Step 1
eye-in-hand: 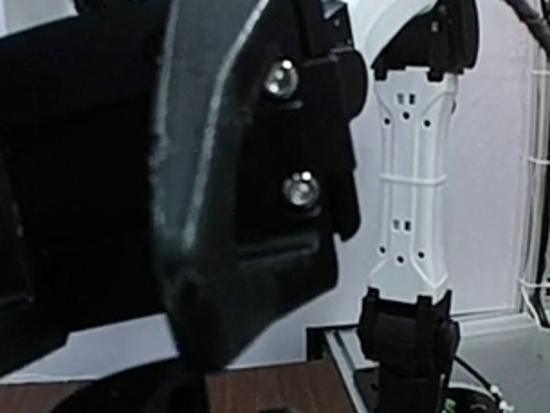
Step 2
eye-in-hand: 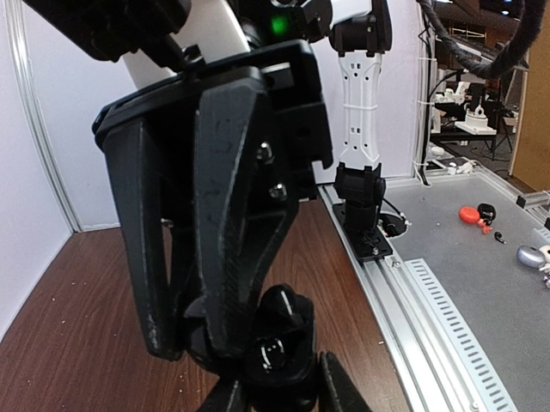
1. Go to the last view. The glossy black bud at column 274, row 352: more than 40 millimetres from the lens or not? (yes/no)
yes
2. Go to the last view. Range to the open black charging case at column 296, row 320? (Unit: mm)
I'd estimate 89 millimetres.
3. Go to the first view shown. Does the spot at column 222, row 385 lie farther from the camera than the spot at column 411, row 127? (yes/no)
yes
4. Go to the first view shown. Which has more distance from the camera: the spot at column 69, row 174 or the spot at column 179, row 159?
My answer is the spot at column 69, row 174.
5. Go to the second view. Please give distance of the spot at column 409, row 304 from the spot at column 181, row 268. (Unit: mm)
388 millimetres
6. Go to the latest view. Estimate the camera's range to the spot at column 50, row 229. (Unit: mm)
610 millimetres.
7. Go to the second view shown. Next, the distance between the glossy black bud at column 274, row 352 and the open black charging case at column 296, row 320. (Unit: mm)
I'd say 14 millimetres.
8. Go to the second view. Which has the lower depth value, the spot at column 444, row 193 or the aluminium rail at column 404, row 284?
Pretty sure it's the aluminium rail at column 404, row 284.
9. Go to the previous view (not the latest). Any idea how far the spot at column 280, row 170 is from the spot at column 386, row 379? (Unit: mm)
Around 465 millimetres, point to point.
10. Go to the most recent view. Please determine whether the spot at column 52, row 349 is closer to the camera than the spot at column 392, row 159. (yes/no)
yes
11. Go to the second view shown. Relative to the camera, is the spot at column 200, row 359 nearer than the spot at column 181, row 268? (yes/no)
yes
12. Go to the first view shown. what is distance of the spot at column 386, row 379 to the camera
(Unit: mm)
Roughly 541 millimetres.
